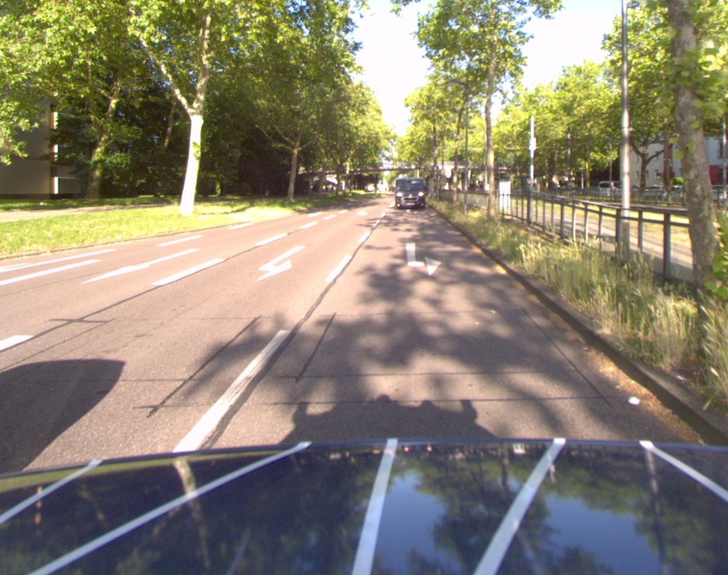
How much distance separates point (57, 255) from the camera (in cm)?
1370

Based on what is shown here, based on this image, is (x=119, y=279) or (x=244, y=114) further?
(x=244, y=114)

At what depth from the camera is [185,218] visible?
2184 cm

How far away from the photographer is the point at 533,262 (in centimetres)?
777

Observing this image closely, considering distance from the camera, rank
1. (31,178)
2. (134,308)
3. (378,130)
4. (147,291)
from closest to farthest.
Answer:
1. (134,308)
2. (147,291)
3. (31,178)
4. (378,130)

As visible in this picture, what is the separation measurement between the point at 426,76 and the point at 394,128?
36977mm

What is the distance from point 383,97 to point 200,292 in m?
72.8

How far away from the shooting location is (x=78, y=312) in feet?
25.4

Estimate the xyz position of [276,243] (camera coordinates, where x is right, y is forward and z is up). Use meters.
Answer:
(-2.76, 15.82, 1.43)

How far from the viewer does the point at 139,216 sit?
21085mm

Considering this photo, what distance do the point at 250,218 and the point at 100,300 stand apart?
58.7 ft

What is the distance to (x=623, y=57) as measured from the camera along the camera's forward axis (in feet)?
23.3

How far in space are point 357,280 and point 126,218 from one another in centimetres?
1469

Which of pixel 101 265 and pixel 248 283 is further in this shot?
pixel 101 265

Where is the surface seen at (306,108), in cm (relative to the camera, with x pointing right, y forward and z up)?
(-424, 3450, 1301)

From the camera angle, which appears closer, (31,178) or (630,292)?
(630,292)

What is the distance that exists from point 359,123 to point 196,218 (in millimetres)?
29493

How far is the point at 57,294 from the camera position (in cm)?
905

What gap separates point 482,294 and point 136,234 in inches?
554

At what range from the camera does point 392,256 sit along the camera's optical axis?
1195cm

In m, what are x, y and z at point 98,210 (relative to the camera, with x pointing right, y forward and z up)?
(-12.77, 24.29, 3.80)

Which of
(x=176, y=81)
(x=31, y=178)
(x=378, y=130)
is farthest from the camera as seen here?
(x=378, y=130)

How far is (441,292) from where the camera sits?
7879 millimetres
